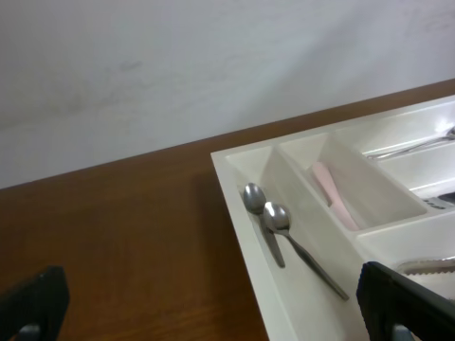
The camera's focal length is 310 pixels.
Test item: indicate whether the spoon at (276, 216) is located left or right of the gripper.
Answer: right
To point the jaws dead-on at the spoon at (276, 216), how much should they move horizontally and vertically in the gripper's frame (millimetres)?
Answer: 70 mm to the right, 129 mm down
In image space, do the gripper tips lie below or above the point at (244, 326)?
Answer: above
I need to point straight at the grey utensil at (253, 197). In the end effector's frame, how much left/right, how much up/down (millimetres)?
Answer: 49 mm to the right, 131 mm down
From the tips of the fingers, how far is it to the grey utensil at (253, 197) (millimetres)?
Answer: 302 mm
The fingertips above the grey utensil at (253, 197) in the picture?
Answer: no
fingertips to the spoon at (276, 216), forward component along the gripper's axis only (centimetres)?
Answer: 22 cm
